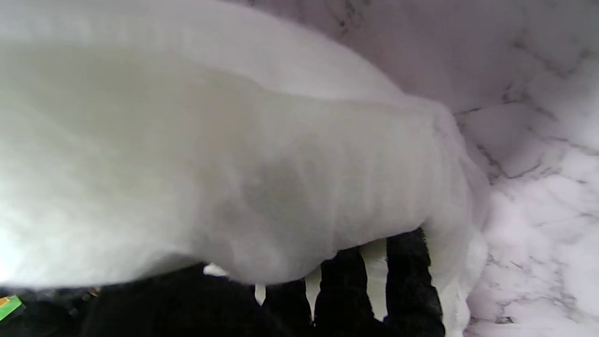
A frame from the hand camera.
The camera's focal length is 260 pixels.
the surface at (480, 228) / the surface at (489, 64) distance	94 mm.
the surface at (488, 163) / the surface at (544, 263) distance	77 mm.
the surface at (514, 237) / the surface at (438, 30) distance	123 mm.
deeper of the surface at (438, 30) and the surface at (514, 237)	The surface at (514, 237).
